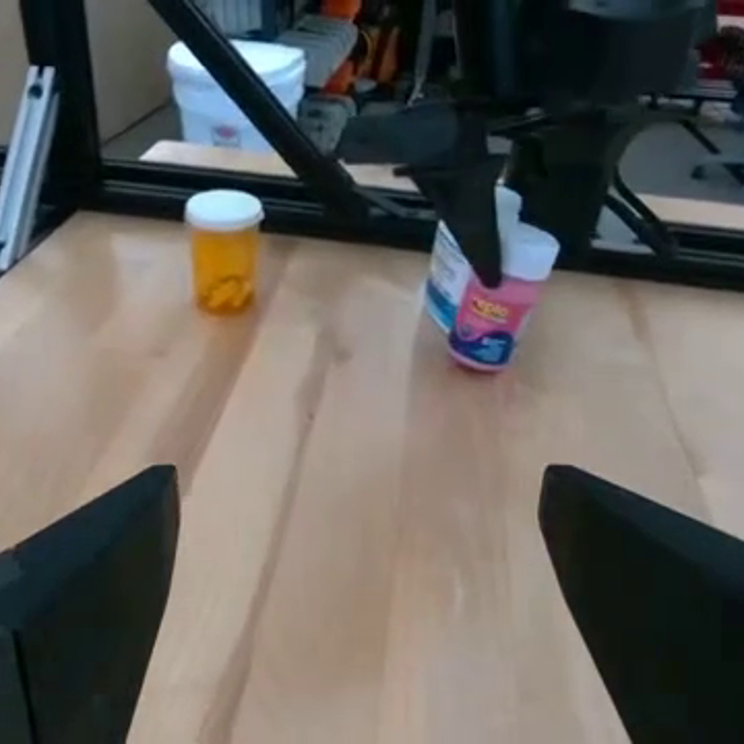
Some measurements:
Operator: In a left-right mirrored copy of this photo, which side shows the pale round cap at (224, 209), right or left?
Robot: right
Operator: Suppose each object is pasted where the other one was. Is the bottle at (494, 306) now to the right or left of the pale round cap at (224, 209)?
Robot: left
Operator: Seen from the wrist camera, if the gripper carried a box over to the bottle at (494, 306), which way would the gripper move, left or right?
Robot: right
